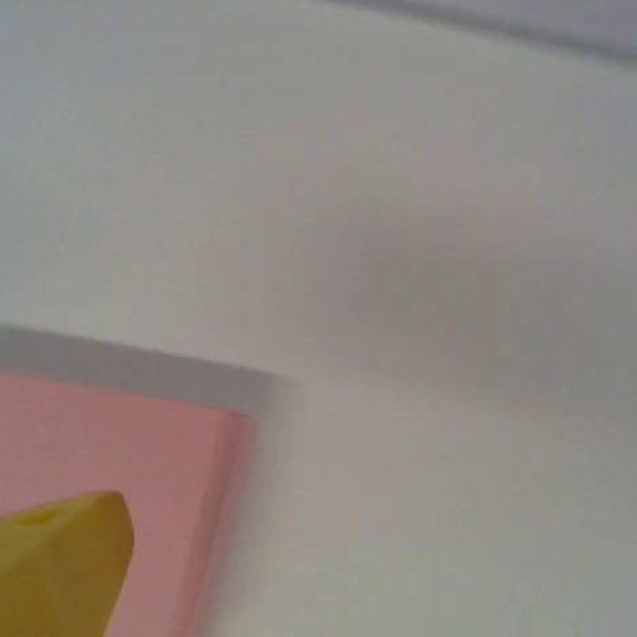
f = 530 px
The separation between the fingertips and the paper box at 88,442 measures 23 cm.
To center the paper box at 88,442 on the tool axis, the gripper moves 15 cm to the left and 10 cm down.
